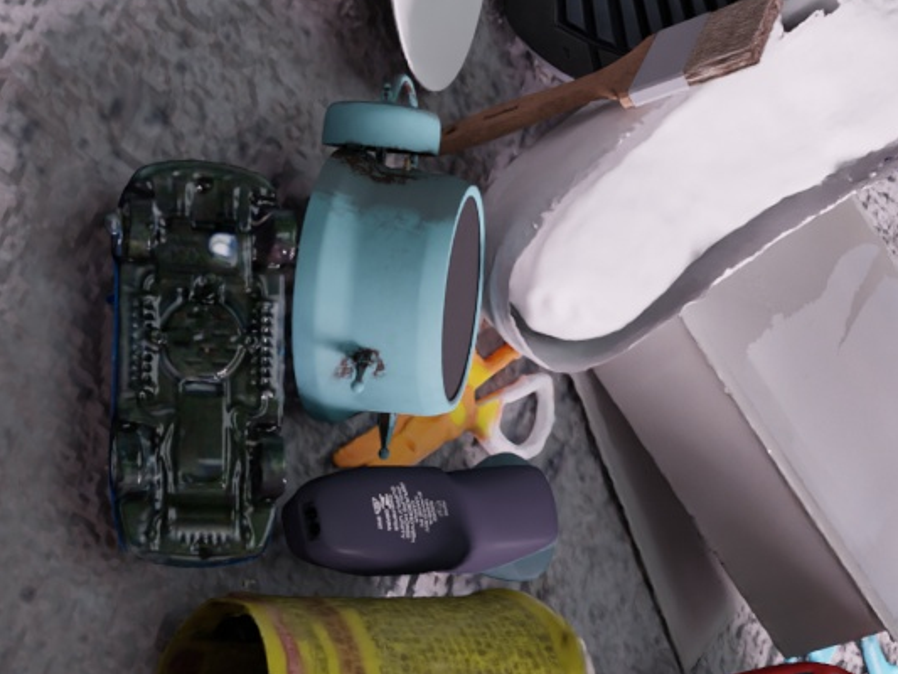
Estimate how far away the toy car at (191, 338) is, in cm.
45.4
